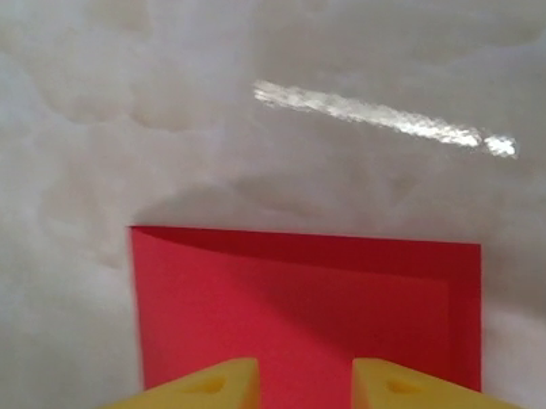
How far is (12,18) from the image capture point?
16.0 cm

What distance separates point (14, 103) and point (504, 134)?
0.463ft

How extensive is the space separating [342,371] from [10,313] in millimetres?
118

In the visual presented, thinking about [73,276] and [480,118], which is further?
[73,276]

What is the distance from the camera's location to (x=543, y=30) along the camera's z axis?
0.313ft

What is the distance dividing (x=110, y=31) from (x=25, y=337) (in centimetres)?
10.6

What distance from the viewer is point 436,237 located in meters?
0.11

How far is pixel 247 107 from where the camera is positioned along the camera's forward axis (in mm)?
128

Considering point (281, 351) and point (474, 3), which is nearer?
point (474, 3)

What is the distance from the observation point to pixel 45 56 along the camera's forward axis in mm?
156

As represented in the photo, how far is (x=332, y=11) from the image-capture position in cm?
11.4

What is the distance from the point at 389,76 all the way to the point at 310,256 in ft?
0.15

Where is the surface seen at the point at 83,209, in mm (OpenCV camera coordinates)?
(-55, 1, 159)

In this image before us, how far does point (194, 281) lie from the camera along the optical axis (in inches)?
5.68

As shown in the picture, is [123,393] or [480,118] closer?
[480,118]

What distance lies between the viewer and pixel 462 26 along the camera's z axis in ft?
0.34

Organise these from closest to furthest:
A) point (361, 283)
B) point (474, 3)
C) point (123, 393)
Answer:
point (474, 3) < point (361, 283) < point (123, 393)

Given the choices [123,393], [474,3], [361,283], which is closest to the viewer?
[474,3]

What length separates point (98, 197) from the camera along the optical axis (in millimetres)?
156

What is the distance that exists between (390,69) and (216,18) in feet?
0.15

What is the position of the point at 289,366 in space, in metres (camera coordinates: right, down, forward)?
(0.004, 0.040, 0.134)

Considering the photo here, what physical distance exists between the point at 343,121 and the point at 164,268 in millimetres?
66

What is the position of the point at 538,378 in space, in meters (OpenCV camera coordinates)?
(0.055, 0.036, 0.107)
